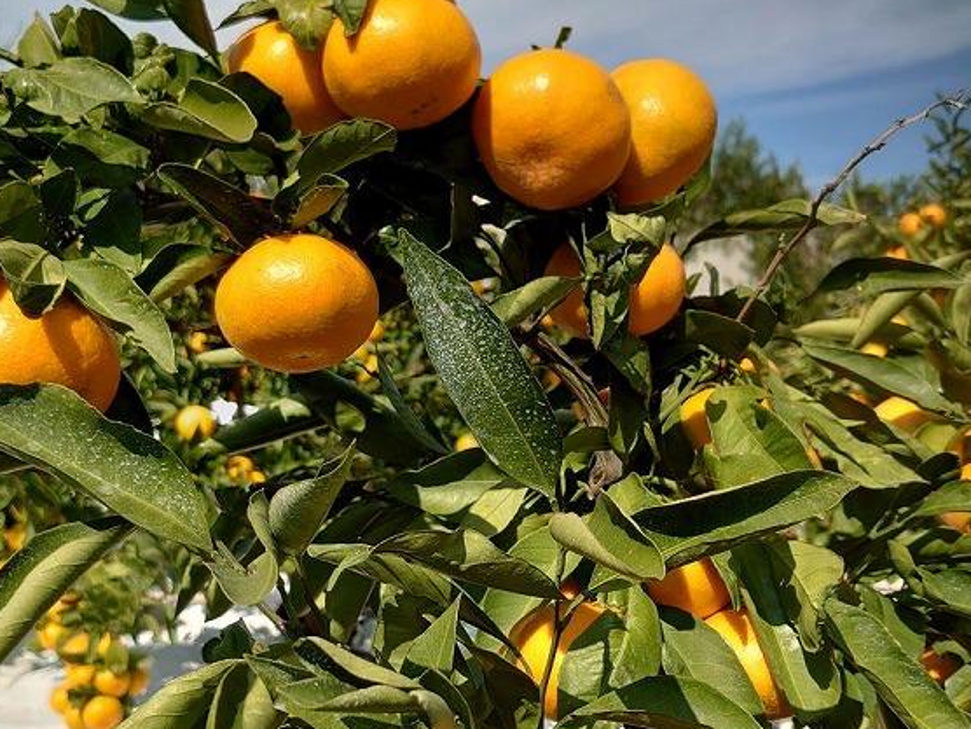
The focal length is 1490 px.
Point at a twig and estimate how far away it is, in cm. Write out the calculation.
Position in the image: (835, 187)
Endpoints: (737, 319), (957, 95)
Apparent size = √((957 − 737)² + (319 − 95)²) = 314 px
Physical size ≈ 13.1 cm
Depth = focal length × physical size ÷ apparent size = 1490 × 13.1 ÷ 314 = 62.2 cm
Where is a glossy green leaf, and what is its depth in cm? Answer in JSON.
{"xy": [88, 455], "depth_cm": 43.8}
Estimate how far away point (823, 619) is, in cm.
53.6
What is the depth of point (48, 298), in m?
0.47
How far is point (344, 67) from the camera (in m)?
0.52
